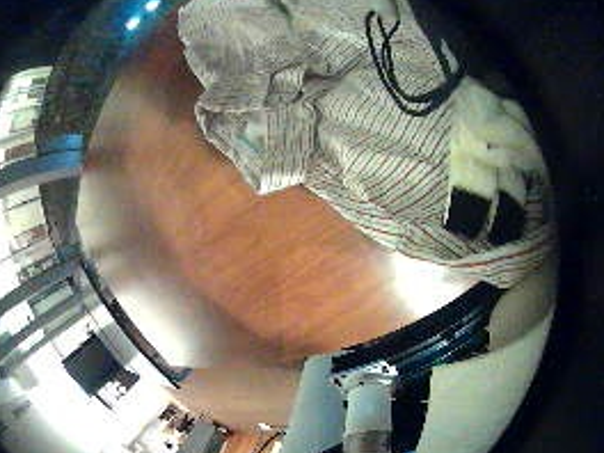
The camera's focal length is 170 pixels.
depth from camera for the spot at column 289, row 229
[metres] 0.177 metres
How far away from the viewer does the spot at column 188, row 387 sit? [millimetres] 1760 millimetres
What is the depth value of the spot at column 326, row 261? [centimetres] 18.1 centimetres
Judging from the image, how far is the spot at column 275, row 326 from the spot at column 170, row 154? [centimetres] 27.3 centimetres
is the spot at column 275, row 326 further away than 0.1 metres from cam yes
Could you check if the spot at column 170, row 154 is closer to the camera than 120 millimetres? no
